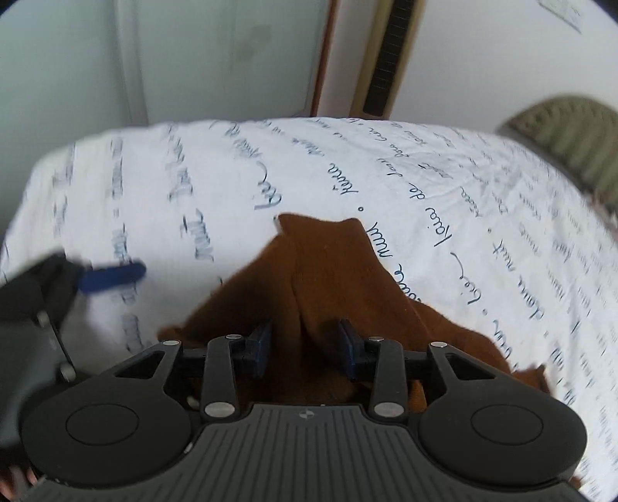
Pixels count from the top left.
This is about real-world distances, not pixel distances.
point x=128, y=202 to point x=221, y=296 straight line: 15.9 cm
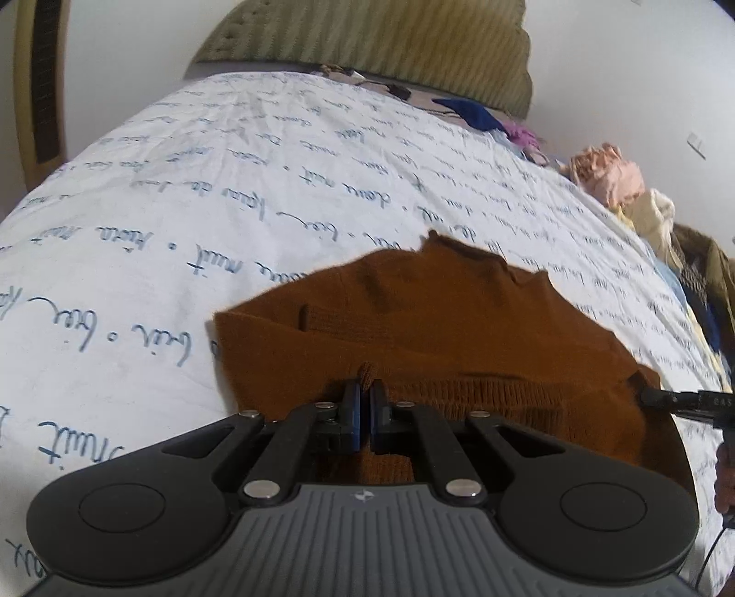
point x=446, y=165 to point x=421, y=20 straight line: 102.2 cm
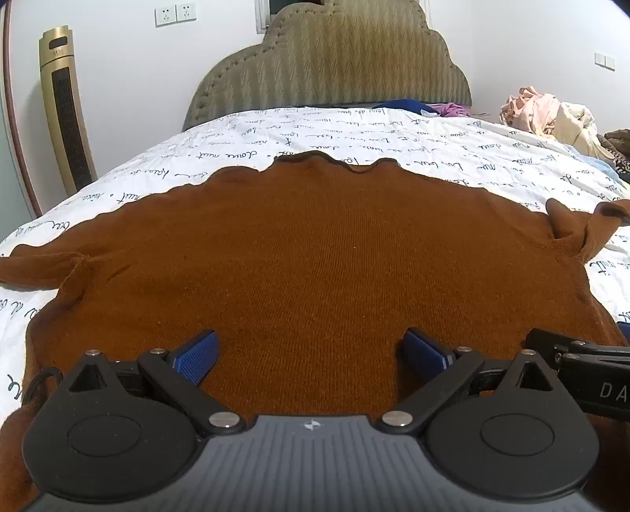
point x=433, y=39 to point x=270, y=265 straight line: 209.8 cm
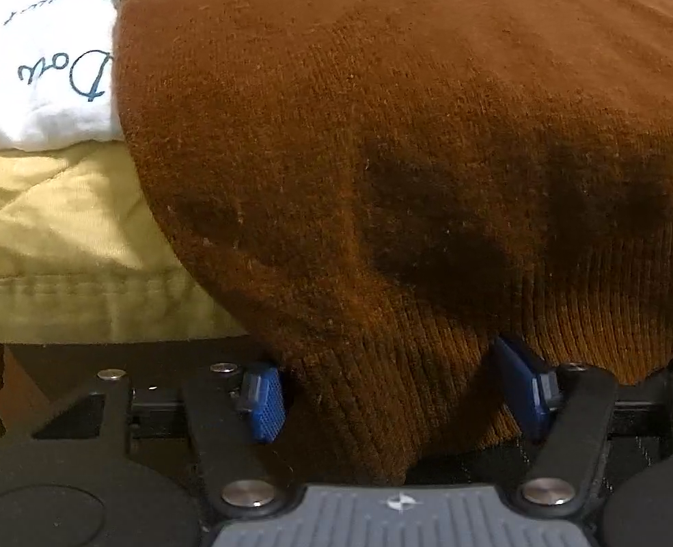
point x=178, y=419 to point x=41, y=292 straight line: 7.5 cm
